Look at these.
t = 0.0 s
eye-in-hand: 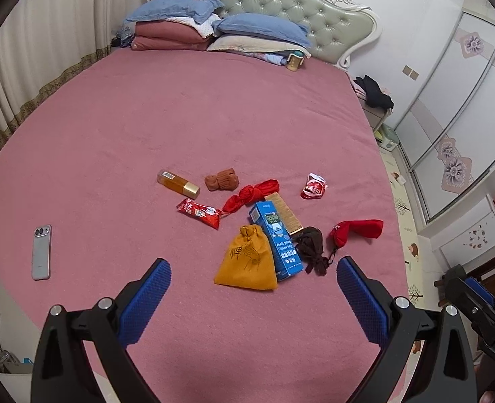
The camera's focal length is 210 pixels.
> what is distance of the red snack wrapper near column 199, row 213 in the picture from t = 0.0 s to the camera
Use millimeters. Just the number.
462
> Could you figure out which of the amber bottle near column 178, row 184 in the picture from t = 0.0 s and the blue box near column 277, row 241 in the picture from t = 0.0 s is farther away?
amber bottle
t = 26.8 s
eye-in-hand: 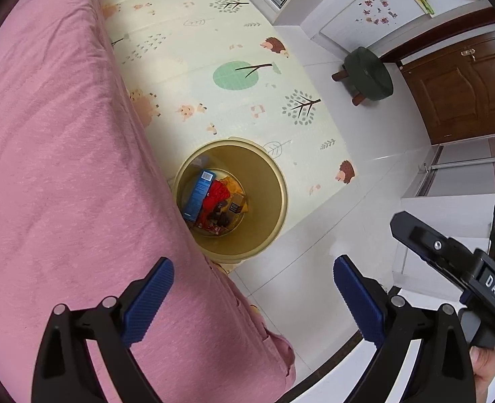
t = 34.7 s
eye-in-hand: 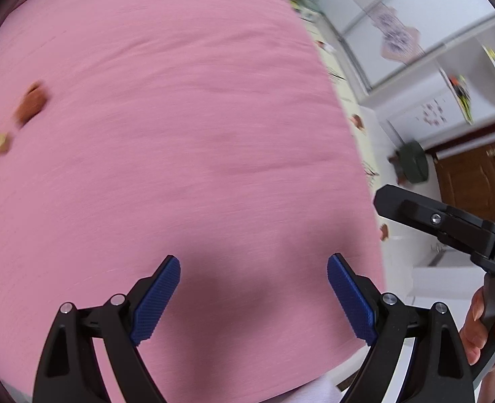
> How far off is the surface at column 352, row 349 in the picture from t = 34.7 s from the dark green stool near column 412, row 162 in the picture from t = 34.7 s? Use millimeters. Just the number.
1337
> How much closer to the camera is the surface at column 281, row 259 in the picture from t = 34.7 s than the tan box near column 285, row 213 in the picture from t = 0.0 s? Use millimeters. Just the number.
191
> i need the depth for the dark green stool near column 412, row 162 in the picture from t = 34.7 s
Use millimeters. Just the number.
1070
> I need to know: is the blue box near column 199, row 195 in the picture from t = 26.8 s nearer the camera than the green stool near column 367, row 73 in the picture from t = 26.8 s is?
yes
